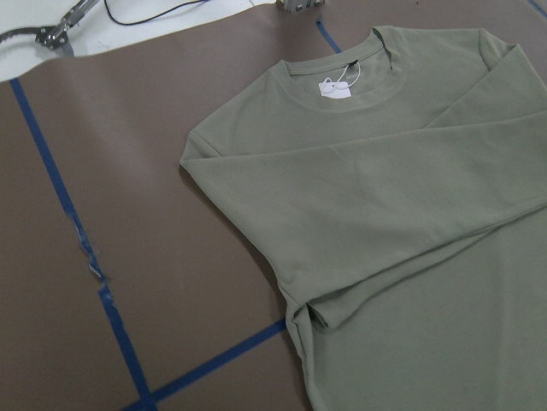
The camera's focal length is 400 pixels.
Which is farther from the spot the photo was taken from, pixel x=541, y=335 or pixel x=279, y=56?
pixel x=279, y=56
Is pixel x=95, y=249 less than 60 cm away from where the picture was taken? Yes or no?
Yes.
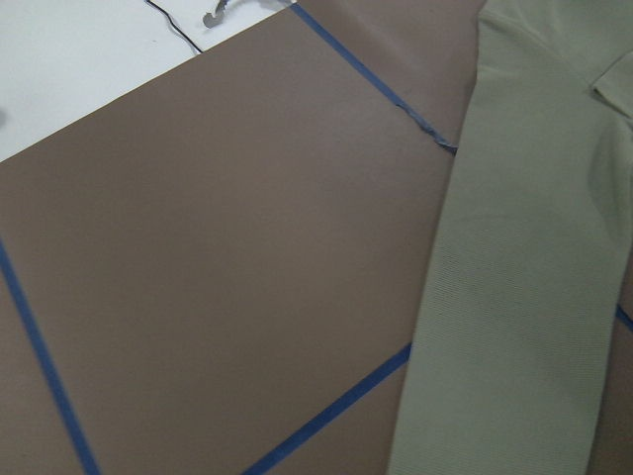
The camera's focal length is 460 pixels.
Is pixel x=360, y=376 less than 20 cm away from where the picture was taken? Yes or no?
No.
